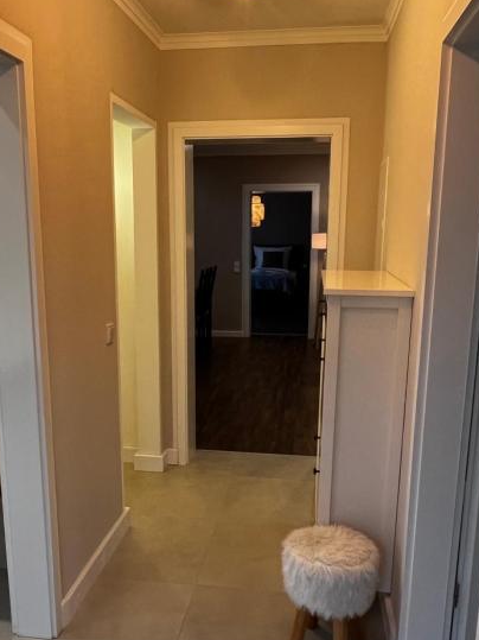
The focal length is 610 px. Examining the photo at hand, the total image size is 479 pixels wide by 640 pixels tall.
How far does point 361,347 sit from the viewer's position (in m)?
2.18

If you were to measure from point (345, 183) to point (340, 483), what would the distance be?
1.92 m

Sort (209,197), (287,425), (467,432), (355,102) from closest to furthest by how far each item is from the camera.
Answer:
(467,432) → (355,102) → (287,425) → (209,197)

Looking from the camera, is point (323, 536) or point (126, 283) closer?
point (323, 536)

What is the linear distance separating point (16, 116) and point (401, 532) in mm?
1855

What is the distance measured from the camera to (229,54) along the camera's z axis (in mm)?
3491

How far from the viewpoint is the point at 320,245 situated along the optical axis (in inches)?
137

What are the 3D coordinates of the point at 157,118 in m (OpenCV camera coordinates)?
(-0.47, -1.14, 3.53)

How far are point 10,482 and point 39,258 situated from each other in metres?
0.79

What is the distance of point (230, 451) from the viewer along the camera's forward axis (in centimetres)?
413

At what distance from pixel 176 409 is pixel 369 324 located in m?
1.93

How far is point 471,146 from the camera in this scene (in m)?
1.73

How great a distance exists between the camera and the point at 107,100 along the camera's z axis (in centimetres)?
268

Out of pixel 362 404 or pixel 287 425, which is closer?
pixel 362 404

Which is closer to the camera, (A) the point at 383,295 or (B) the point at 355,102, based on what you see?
(A) the point at 383,295

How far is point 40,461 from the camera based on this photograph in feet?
6.72

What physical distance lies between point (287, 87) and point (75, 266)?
1828 millimetres

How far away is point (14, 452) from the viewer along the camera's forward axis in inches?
80.6

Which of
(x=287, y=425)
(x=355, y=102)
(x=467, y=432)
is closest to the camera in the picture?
(x=467, y=432)

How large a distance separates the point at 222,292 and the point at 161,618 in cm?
654

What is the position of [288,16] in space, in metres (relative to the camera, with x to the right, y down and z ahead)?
(0.24, -1.51, 3.18)

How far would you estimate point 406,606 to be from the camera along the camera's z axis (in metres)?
1.95

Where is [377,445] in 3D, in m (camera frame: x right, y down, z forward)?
(0.51, 0.46, 2.23)
